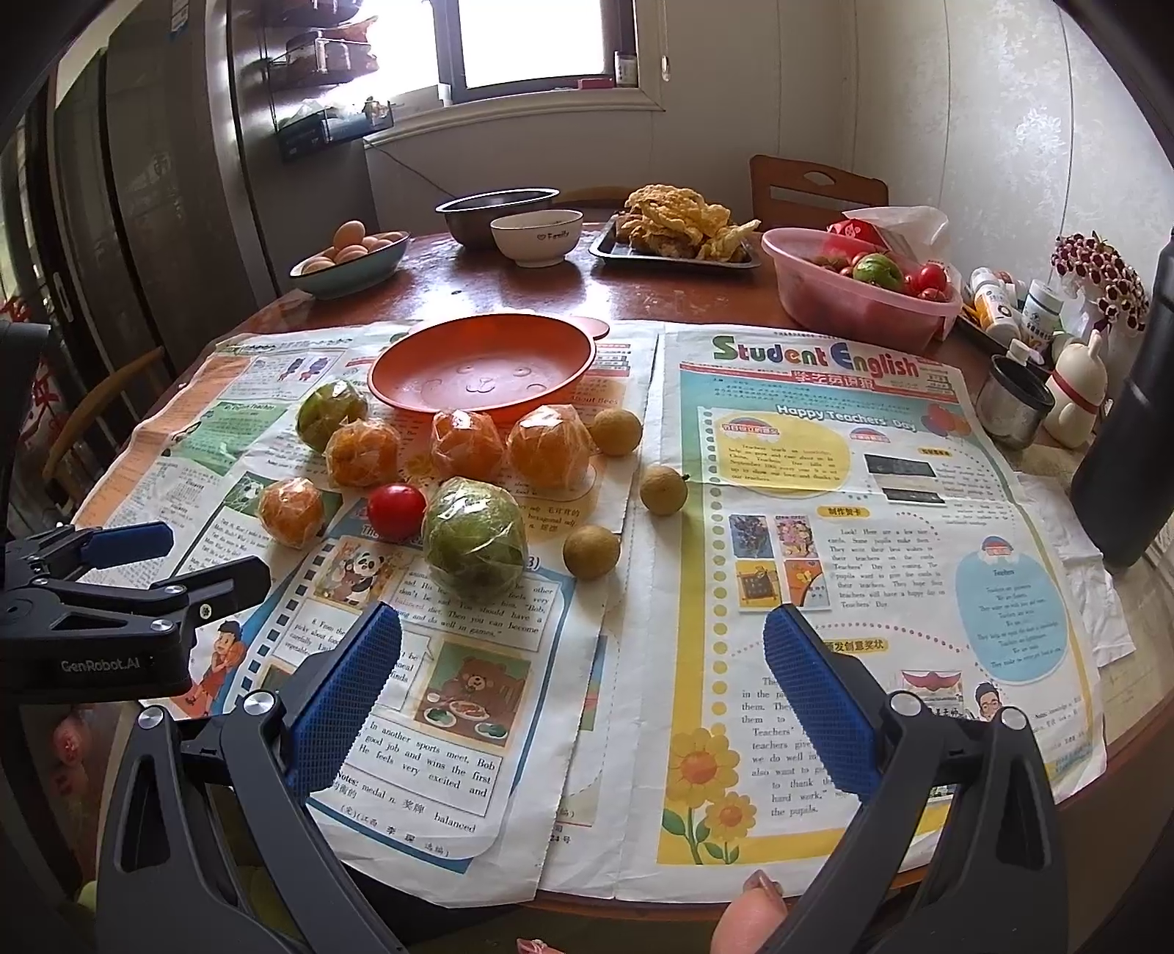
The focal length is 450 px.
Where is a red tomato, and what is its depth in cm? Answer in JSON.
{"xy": [397, 505], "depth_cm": 20.2}
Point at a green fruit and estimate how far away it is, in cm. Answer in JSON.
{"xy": [878, 269], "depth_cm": 28.2}
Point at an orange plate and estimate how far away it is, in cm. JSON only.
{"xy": [503, 365], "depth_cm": 31.9}
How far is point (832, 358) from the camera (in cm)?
30.7
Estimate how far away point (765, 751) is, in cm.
13.3
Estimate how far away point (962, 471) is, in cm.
22.2
